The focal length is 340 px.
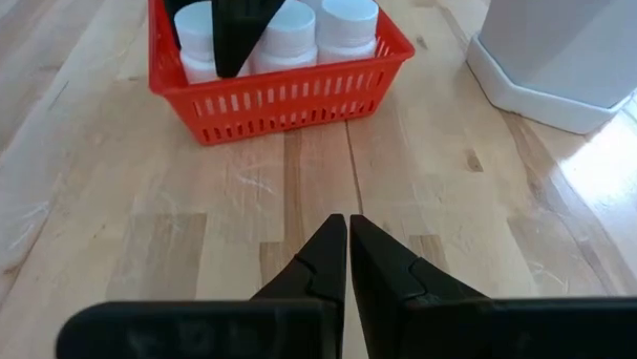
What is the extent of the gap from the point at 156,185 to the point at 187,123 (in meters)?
0.04

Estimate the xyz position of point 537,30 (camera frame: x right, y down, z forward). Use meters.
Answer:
(0.144, -0.097, 0.219)

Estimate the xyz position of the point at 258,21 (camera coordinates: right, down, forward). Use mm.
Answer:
(-31, -81, 174)

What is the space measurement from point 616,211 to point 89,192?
32.5 cm

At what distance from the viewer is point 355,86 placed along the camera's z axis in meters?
0.22

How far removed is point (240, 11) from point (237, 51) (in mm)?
22

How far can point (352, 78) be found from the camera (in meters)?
0.21

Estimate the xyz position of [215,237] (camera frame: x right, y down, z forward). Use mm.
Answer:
(-57, 32, 190)

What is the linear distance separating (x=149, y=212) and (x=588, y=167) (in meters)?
0.29

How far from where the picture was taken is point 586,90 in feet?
0.74

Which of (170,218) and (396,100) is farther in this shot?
(396,100)

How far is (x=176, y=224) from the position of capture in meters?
0.19

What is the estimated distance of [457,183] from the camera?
22.0 centimetres

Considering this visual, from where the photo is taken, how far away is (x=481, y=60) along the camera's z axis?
0.901 feet

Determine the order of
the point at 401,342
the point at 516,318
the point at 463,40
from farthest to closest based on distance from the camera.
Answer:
the point at 463,40 > the point at 401,342 > the point at 516,318

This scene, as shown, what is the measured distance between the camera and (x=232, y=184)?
21.2 centimetres

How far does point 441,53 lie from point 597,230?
190 millimetres

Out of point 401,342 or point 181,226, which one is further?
point 181,226

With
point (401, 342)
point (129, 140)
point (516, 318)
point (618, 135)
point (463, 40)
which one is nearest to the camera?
point (516, 318)

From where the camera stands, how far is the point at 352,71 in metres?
0.20

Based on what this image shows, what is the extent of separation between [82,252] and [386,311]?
178 mm

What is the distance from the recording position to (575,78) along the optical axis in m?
0.22

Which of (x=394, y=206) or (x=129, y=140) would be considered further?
(x=129, y=140)
